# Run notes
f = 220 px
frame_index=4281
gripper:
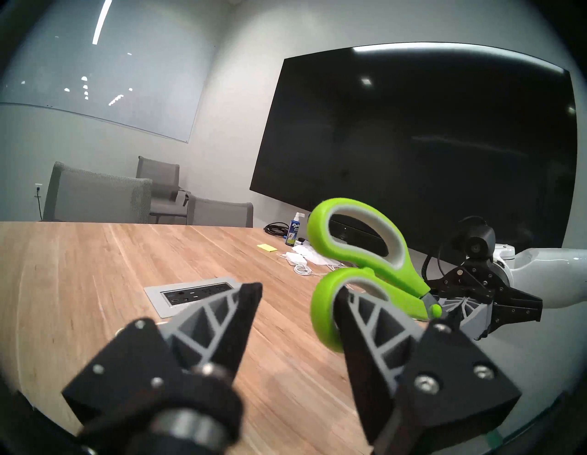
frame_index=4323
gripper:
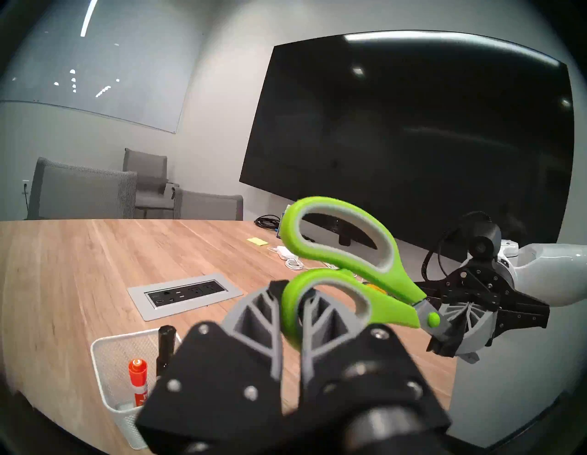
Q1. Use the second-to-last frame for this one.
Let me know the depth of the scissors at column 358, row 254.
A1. About 115 mm

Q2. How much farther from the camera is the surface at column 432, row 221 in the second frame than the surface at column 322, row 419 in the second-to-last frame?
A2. 564 mm

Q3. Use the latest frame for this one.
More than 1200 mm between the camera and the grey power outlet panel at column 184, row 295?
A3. No

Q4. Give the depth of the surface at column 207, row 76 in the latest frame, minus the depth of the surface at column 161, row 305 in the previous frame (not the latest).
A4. 1607 mm

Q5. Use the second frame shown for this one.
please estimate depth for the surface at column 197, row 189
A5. About 2067 mm

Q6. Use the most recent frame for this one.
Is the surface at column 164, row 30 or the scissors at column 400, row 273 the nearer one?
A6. The scissors at column 400, row 273

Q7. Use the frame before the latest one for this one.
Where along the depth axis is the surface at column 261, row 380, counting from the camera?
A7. About 343 mm

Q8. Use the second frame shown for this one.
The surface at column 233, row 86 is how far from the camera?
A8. About 1795 mm

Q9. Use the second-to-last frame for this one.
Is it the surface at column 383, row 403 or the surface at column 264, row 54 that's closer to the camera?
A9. The surface at column 383, row 403

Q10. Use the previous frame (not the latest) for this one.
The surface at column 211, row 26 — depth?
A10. About 2196 mm

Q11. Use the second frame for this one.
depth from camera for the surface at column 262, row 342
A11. About 82 mm

